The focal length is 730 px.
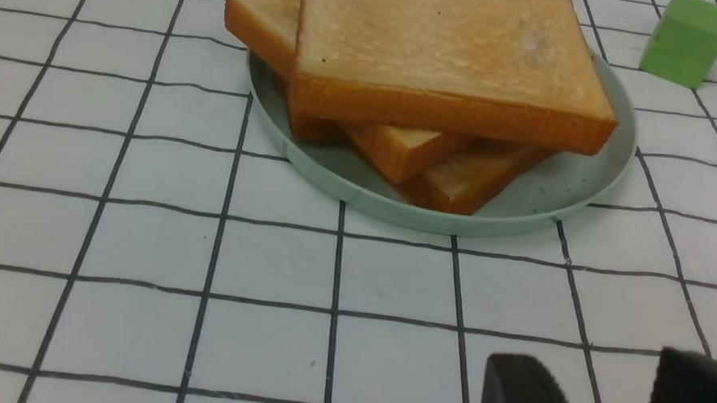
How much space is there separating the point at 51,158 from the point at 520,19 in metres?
0.200

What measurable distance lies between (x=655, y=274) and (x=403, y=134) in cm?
13.0

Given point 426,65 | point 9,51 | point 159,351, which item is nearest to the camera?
point 159,351

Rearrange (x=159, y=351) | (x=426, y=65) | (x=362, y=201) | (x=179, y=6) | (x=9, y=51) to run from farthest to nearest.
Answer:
(x=179, y=6) → (x=9, y=51) → (x=362, y=201) → (x=426, y=65) → (x=159, y=351)

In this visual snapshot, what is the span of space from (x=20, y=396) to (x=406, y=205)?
15.7 cm

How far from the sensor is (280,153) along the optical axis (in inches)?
12.75

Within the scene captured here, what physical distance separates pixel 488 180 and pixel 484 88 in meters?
0.053

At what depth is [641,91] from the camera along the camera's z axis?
41.1cm

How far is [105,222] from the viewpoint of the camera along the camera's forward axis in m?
0.276

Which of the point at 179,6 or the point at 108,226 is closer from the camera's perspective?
the point at 108,226

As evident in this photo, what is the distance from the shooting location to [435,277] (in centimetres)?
28.9

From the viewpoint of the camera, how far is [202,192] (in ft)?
0.974

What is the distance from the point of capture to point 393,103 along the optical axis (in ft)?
0.854

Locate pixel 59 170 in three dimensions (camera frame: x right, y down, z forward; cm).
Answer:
(-12.1, -1.2, 29.0)

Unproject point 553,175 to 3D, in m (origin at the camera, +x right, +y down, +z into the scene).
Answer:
(0.089, -0.012, 0.342)

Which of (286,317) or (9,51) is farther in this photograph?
(9,51)

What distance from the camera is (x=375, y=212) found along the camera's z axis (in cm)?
30.3

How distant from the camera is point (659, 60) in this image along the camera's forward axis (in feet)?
1.375

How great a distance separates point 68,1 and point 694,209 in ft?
1.064

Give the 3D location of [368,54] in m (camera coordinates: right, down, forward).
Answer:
(0.003, -0.053, 0.266)

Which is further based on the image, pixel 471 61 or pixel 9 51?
pixel 9 51

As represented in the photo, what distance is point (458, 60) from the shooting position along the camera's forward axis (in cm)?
27.4
